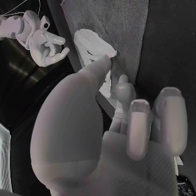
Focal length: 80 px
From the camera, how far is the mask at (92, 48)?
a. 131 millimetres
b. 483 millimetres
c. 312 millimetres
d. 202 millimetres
d.
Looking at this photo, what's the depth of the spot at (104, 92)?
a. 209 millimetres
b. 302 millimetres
b.
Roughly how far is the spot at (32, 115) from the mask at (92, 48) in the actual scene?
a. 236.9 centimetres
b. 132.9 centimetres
b.
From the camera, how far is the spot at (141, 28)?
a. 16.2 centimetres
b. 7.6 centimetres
b.
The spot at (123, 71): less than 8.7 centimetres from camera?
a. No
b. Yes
a.
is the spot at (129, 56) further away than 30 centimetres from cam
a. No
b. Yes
a.
